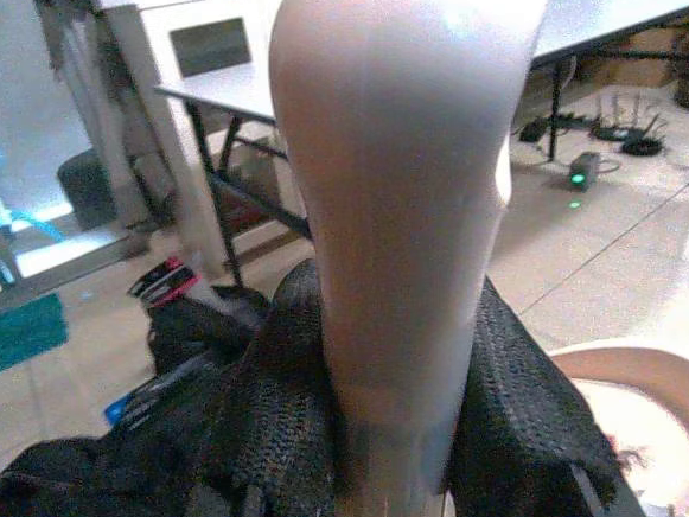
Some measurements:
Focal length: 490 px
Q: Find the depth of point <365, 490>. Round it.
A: 7 centimeters
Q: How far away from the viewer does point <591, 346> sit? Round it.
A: 59 centimeters
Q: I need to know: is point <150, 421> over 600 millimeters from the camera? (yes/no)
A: Yes
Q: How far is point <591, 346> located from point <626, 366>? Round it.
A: 5 centimeters
